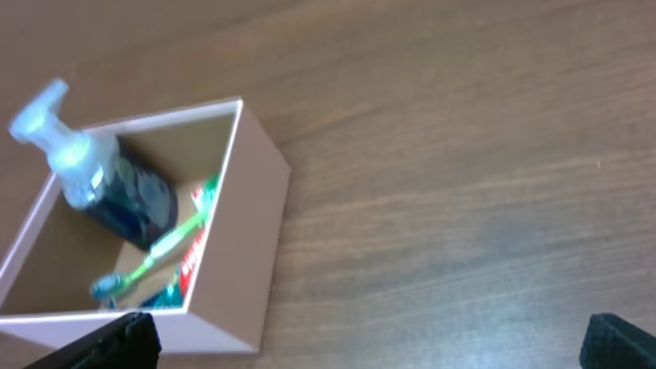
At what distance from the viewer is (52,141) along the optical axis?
14.95 inches

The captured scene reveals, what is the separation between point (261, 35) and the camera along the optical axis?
0.635 metres

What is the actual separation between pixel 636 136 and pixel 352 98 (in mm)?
278

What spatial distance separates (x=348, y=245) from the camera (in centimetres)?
39.4

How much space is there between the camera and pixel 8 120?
0.734m

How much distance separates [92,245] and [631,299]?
1.537 feet

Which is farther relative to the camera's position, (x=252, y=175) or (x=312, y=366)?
(x=252, y=175)

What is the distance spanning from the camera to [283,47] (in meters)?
0.599

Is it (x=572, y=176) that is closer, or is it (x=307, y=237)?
(x=572, y=176)

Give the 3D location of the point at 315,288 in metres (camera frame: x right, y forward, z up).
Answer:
(-0.009, 0.382, -0.088)

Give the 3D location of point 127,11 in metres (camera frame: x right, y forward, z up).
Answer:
(-0.297, 0.681, 0.258)

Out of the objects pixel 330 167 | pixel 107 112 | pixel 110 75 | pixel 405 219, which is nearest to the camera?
pixel 405 219

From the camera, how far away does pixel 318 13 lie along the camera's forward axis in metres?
0.618

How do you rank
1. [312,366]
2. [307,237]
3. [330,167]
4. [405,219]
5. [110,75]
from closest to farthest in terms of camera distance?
[312,366] → [405,219] → [307,237] → [330,167] → [110,75]

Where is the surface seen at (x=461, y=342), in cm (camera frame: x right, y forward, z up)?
(9.7, 31.6, -11.4)

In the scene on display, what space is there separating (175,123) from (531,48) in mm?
366

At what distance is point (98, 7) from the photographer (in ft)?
2.218

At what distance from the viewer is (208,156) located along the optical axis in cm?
46.5

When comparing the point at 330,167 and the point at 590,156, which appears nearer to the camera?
the point at 590,156

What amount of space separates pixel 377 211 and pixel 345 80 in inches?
7.36

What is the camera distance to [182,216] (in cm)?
48.2

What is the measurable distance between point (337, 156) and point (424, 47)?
0.561ft

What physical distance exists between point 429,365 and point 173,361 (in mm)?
217
